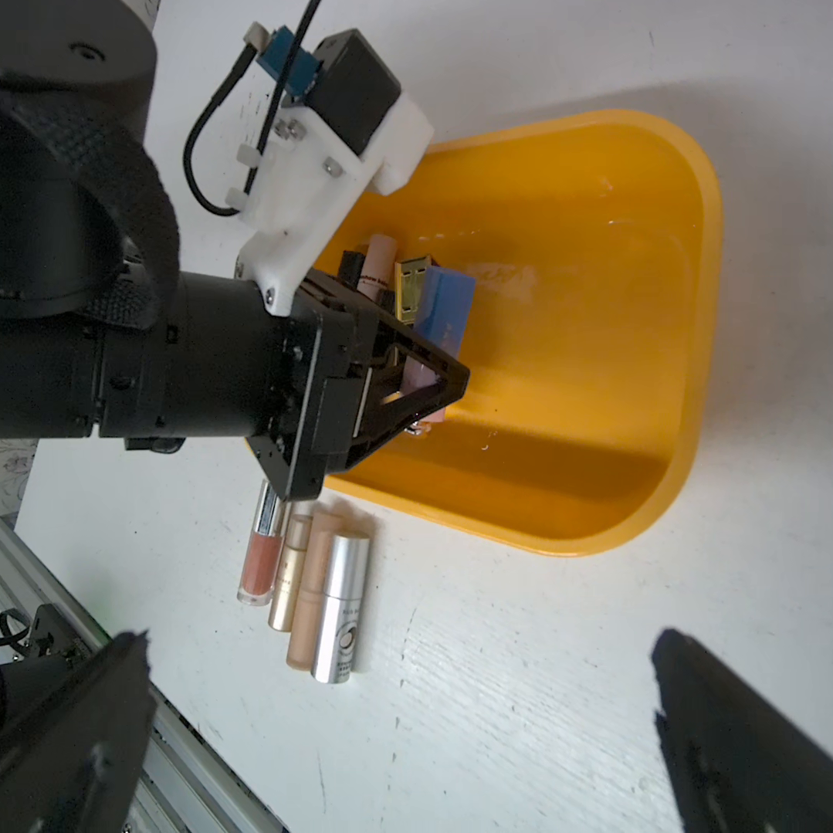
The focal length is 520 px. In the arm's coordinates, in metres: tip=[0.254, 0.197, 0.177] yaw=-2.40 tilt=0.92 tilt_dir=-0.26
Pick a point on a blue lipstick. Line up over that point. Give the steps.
Blue lipstick: pixel (443, 309)
Where the gripper would land: (622, 582)
Error right in the picture: about -0.055 m
Error up in the picture: about 0.114 m
Picture right, in the arm's axes = (cos(yaw), sin(yaw)) = (cos(-2.40), sin(-2.40)) = (-0.737, -0.675)
Picture up, in the arm's axes = (-sin(yaw), cos(yaw)) = (0.675, -0.737)
Move = error right * picture right + error up * picture up = -0.055 * (-0.737, -0.675) + 0.114 * (0.675, -0.737) = (0.117, -0.047) m
Target = tip + move = (0.254, 0.197) + (0.117, -0.047) = (0.371, 0.150) m
Length of the move = sqrt(0.117^2 + (-0.047)^2) = 0.126 m
Already lined up (within 0.02 m)? 0.126 >= 0.02, so no
